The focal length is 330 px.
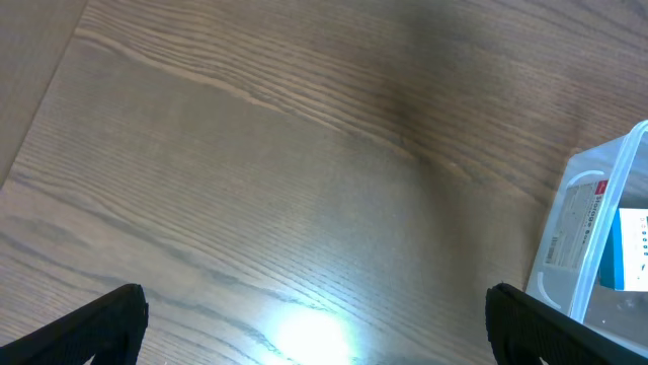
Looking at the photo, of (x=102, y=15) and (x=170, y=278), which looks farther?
(x=102, y=15)

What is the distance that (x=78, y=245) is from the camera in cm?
38.0

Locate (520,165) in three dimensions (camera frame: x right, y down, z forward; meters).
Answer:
(0.208, -0.018, 0.347)

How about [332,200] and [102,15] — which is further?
[102,15]

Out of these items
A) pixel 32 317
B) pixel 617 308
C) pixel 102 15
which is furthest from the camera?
pixel 102 15

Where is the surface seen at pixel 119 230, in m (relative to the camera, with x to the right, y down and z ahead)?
(-0.238, 0.055, 0.378)

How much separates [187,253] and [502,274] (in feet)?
1.110

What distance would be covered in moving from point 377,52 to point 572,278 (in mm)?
291

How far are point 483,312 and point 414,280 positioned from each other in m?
0.264

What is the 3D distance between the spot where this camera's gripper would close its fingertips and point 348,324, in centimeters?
27.4

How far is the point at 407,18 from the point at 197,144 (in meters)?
0.283

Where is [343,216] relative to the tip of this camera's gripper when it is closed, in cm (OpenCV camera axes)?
(2.1, 0.2, 26.2)

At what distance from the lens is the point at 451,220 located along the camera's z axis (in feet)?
1.139

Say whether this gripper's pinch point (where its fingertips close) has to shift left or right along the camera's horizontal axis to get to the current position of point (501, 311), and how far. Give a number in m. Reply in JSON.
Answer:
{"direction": "right", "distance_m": 0.048}

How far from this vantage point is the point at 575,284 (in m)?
0.256

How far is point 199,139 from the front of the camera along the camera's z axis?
383mm

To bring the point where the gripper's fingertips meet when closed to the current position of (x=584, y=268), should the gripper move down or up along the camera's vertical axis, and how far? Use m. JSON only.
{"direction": "down", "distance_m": 0.032}

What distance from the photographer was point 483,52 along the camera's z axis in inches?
14.40

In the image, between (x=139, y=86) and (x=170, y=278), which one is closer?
(x=170, y=278)

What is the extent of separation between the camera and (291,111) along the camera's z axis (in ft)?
1.237

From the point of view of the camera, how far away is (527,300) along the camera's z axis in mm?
79

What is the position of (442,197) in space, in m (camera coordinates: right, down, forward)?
(0.125, 0.015, 0.351)

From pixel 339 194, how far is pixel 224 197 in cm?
13.0

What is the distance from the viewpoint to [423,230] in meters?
0.348

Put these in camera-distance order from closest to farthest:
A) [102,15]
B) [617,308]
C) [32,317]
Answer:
[617,308] < [32,317] < [102,15]

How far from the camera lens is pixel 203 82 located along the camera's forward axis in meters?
0.391

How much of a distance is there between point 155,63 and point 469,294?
1.463 feet
